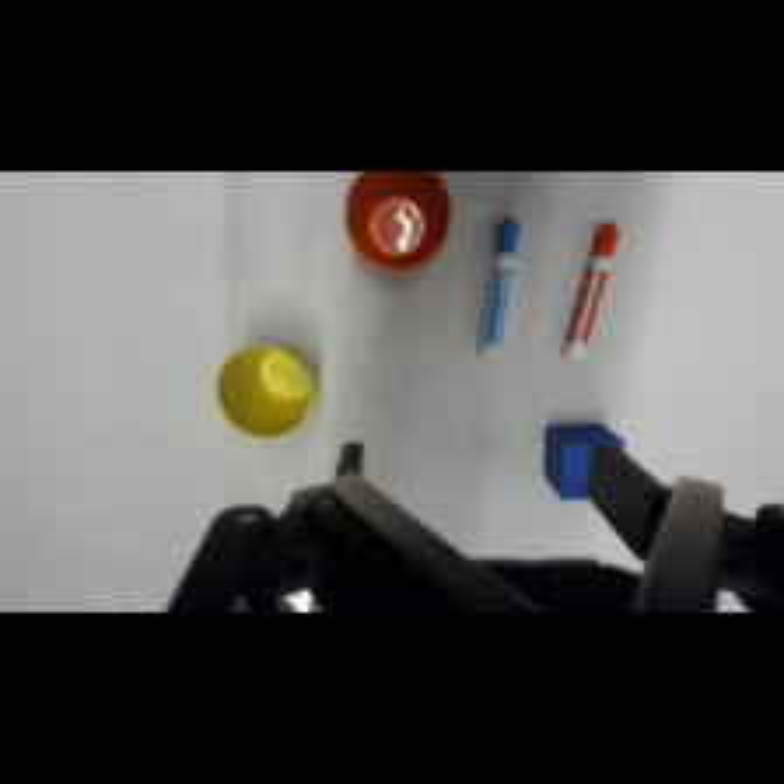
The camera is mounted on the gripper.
> Given that the yellow cup won't move, must the blue cube near [568, 449] go left or right to reach it?
left
> With fingers that open to 40 mm, is the yellow cup narrow enough for the gripper to close around it? (yes/no)
no
